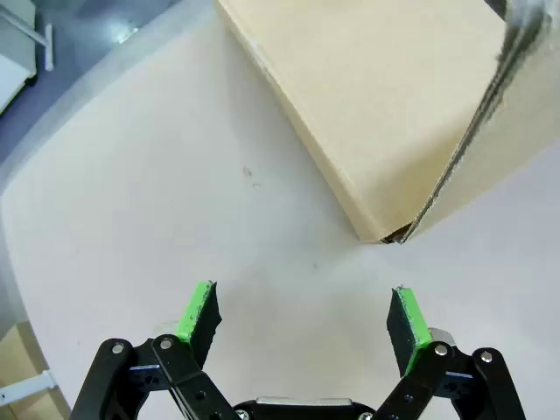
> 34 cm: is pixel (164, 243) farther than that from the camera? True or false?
false
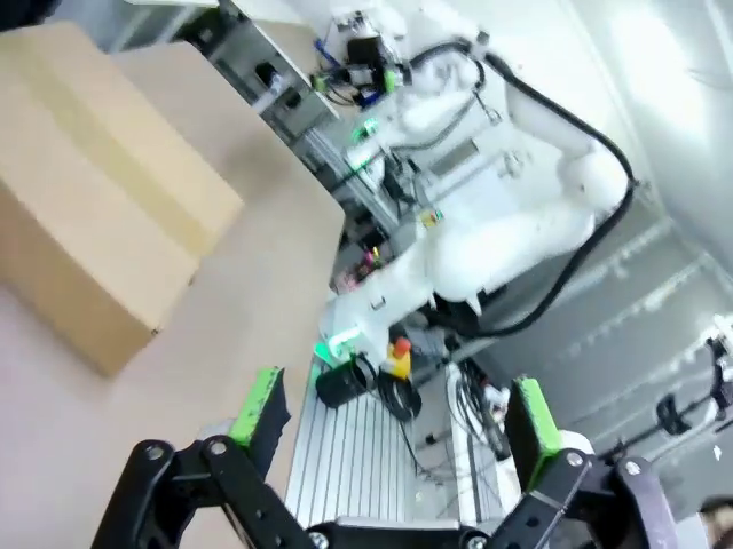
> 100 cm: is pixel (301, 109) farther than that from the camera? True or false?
true
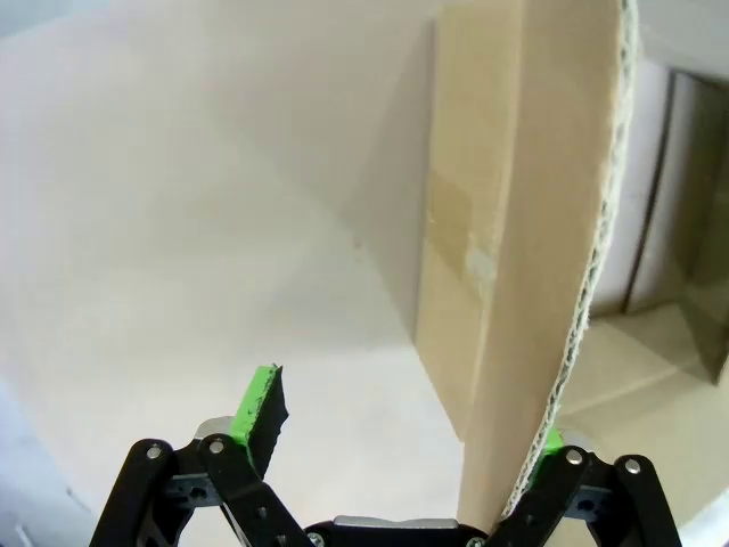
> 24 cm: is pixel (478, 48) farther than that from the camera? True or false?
false
